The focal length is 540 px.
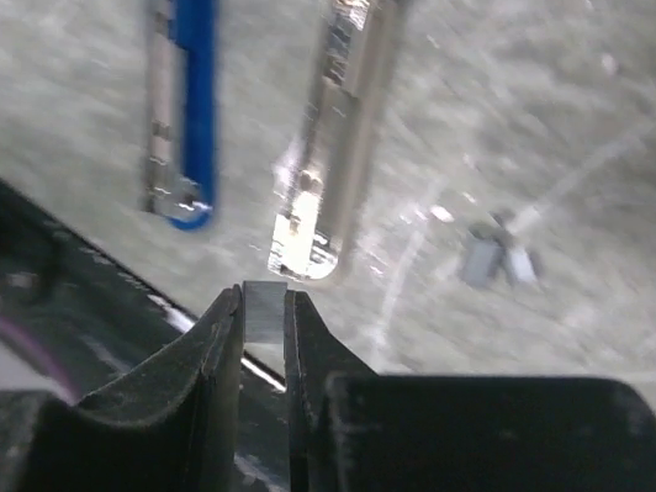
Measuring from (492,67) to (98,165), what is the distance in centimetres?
25.2

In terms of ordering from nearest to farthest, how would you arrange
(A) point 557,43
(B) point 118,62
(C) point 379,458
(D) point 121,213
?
(C) point 379,458 → (A) point 557,43 → (B) point 118,62 → (D) point 121,213

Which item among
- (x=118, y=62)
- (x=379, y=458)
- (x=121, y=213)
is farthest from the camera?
(x=121, y=213)

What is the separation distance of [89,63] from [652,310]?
1.125 feet

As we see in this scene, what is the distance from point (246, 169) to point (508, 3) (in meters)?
0.16

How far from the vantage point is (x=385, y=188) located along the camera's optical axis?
0.912 feet

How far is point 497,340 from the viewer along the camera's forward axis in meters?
0.27

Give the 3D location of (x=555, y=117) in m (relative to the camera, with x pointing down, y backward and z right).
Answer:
(-0.057, -0.243, 0.100)

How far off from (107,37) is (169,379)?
30.8cm

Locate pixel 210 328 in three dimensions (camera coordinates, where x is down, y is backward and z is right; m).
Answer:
(0.017, -0.108, -0.024)

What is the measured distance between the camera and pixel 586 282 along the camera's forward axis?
25.3cm

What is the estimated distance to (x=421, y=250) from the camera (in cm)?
27.8

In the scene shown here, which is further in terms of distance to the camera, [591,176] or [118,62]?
[118,62]

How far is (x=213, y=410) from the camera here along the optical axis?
0.08 meters

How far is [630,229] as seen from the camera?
0.24 m

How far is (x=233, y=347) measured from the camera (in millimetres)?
111

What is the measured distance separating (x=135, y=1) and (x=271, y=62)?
0.10 meters

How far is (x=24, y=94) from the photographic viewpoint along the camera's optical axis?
36.0 centimetres

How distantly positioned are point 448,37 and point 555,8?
0.05 meters

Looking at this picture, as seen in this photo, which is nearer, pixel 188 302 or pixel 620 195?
pixel 620 195

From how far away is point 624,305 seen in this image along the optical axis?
9.80 inches

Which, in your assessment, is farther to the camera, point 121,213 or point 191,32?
point 121,213

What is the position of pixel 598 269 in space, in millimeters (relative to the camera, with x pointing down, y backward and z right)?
(10, -250, 121)
